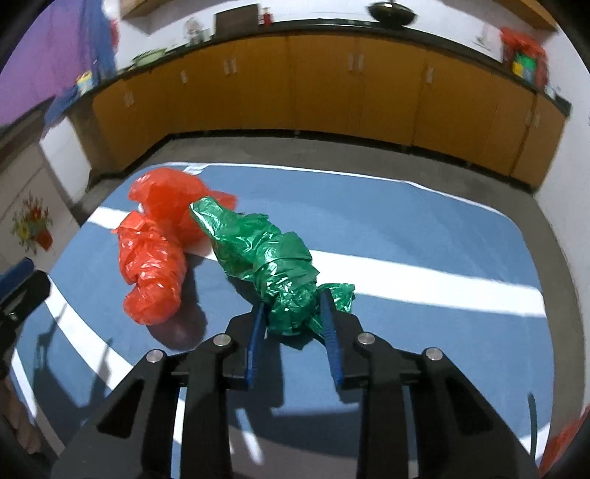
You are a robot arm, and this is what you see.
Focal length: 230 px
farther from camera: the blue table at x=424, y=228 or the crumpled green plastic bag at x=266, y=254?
blue table

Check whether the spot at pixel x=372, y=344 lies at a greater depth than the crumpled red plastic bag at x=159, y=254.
no

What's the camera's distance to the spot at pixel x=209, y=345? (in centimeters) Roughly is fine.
7

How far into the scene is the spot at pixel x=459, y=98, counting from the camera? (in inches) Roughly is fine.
33

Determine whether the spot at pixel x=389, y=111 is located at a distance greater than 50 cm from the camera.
yes

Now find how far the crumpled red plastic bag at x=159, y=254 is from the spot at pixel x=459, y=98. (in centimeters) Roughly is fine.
146

